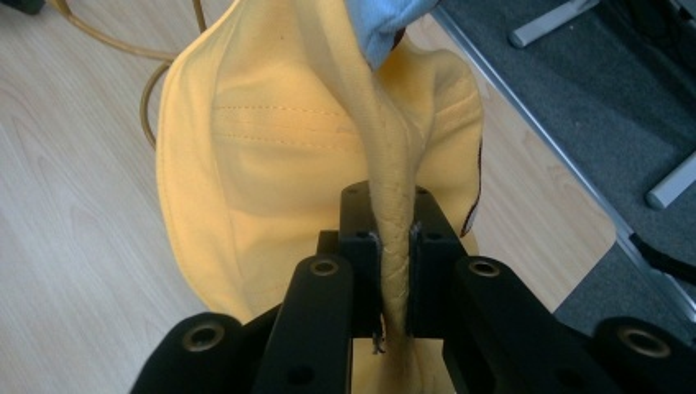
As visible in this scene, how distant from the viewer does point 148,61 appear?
0.383 meters

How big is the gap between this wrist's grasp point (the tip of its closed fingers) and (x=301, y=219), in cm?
5.5

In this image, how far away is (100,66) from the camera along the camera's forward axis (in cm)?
37.2

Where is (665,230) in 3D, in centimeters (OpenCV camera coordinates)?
(110.5, 11.9, 123.0)

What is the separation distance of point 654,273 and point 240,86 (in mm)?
1471

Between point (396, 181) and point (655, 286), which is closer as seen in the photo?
point (396, 181)

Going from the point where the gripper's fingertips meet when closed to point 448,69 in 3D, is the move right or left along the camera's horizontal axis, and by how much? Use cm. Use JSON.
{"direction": "right", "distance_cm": 3.0}

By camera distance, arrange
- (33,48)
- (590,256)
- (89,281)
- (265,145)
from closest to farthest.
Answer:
(265,145) < (89,281) < (33,48) < (590,256)

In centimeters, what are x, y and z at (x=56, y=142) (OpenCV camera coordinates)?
(-28.1, -5.3, 34.2)

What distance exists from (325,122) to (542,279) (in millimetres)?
361

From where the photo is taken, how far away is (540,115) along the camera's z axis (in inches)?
50.32

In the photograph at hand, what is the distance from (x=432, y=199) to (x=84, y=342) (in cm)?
33.9

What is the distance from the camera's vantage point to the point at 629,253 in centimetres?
116.5

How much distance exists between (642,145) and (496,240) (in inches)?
52.93

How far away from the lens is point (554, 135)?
4.146 ft

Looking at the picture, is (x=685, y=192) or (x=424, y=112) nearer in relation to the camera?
(x=424, y=112)

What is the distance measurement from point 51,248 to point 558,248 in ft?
1.699

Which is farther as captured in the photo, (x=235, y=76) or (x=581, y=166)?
(x=581, y=166)

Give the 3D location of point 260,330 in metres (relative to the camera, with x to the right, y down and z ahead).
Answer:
(-0.016, 0.025, 0.066)

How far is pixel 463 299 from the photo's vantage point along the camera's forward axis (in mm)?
67

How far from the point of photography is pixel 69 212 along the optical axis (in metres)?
0.326

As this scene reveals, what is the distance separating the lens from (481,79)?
467 mm

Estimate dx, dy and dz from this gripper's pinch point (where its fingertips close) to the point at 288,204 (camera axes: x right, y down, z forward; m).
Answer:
(-0.035, -0.003, 0.047)

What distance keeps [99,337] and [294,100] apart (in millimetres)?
290

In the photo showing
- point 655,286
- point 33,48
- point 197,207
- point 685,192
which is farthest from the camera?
point 685,192

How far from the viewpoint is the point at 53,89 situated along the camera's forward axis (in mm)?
356

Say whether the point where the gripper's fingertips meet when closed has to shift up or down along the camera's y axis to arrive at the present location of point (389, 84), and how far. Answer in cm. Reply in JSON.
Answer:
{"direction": "up", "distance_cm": 4.5}
